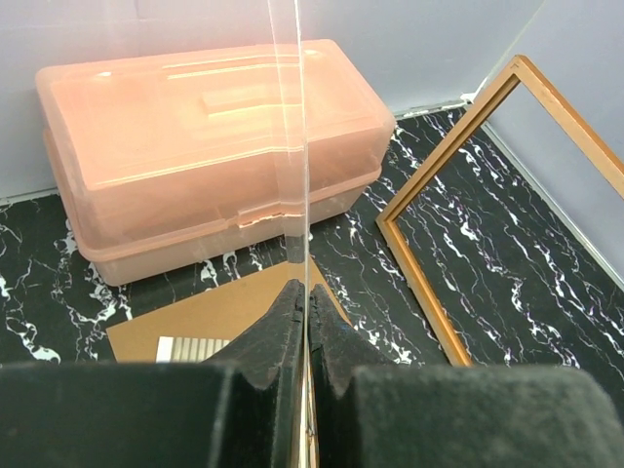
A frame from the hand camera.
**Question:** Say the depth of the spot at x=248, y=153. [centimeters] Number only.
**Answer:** 47.1

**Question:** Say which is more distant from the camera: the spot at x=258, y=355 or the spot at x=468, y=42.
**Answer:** spot at x=468, y=42

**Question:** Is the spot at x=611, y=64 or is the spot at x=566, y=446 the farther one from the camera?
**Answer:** spot at x=611, y=64

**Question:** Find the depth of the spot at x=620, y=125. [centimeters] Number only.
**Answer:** 79.0

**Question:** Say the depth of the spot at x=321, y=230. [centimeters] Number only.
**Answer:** 69.4

